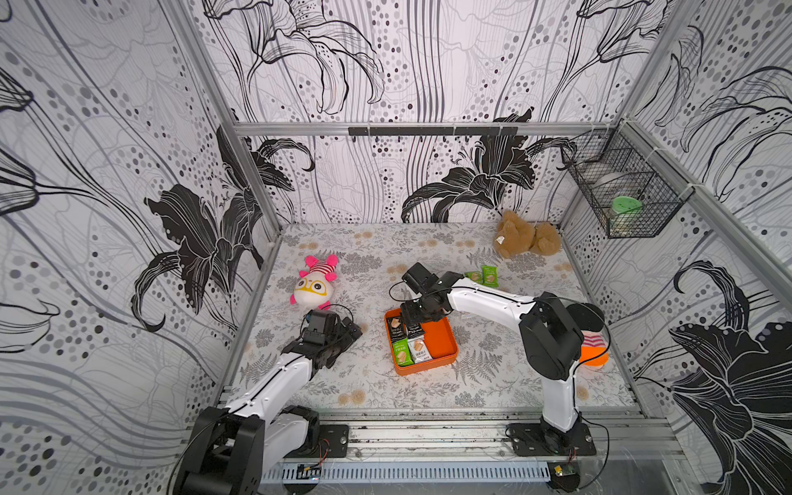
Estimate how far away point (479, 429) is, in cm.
77.4
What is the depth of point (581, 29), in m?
0.761
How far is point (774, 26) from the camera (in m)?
0.559
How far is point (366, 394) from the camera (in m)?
0.831
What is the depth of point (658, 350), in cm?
81.0
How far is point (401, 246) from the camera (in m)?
1.173
